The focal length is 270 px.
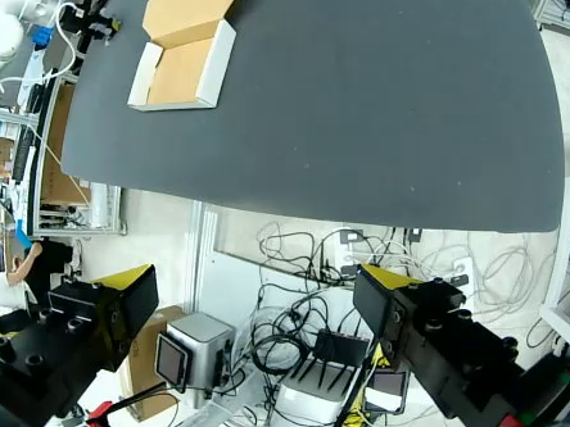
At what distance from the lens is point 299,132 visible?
321 mm

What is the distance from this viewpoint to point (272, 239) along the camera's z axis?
113.4 centimetres

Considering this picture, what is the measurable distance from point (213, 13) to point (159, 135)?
0.23 m

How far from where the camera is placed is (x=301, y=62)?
0.32 metres

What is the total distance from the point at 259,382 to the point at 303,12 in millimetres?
1225

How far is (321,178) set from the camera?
311mm

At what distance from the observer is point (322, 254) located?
1032 mm

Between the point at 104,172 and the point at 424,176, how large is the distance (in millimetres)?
611

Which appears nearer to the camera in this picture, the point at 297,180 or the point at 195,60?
the point at 297,180

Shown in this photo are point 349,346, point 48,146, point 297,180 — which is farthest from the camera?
point 48,146

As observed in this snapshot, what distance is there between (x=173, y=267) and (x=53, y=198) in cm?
88.9

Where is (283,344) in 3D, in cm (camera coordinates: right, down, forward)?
(0.3, 53.8, 101.8)

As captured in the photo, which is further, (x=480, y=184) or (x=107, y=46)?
(x=107, y=46)

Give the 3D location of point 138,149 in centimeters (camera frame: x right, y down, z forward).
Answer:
(-28.2, -11.8, 45.4)

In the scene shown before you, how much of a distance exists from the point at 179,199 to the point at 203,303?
1.892 ft

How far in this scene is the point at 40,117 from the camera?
3.067 ft

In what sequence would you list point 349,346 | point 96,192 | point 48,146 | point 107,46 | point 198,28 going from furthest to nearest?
1. point 96,192
2. point 48,146
3. point 349,346
4. point 107,46
5. point 198,28

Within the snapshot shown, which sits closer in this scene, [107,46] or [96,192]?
[107,46]

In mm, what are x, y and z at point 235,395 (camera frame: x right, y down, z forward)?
(-164, 706, 853)

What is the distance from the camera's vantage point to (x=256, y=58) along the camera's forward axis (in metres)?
0.35

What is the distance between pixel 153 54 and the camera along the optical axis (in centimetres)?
42.5

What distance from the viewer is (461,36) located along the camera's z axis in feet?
0.75

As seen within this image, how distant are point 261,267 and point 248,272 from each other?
0.07 metres
